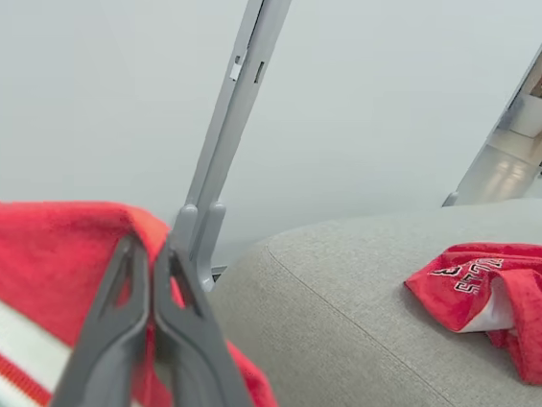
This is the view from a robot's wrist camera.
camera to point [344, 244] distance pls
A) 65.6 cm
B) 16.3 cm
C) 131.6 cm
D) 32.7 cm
A)
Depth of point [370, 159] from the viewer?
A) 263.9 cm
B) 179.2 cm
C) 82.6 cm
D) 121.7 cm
D)
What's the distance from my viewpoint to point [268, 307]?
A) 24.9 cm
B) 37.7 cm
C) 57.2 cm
C)
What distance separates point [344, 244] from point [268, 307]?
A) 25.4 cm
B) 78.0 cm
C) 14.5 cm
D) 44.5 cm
C)
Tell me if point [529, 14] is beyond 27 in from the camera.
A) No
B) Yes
B)
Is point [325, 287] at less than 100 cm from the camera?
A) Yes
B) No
A)
